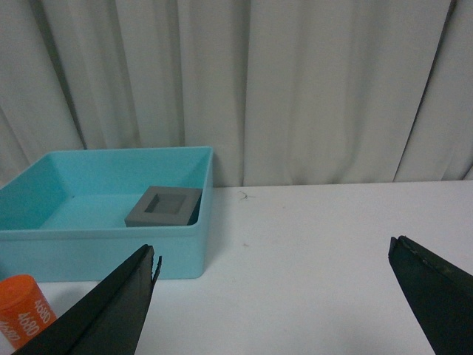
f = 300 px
- the orange cylinder at x=24, y=310 observed depth: 12 inches
- the orange cylinder at x=24, y=310 offset from gripper (L/R): 9 inches to the left
- Fingers up or down in cam image for the orange cylinder at x=24, y=310: Down
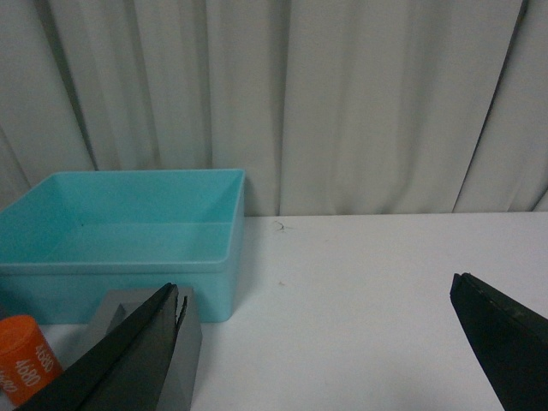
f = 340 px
- the gray cube at x=187, y=342 observed depth: 13 inches
- the gray cube at x=187, y=342 offset from gripper (L/R): 4 inches to the left
- Fingers up or down in cam image for the gray cube at x=187, y=342: Down
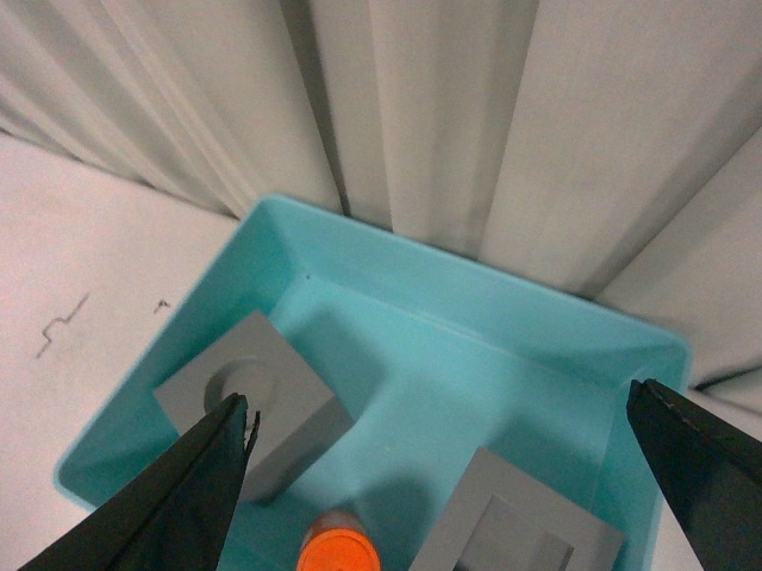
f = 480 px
- the square-recess cube at x=518, y=524 observed depth: 11 inches
- the square-recess cube at x=518, y=524 offset from gripper (L/R): 3 inches to the right
- Fingers up or down in cam image for the square-recess cube at x=518, y=524: Down
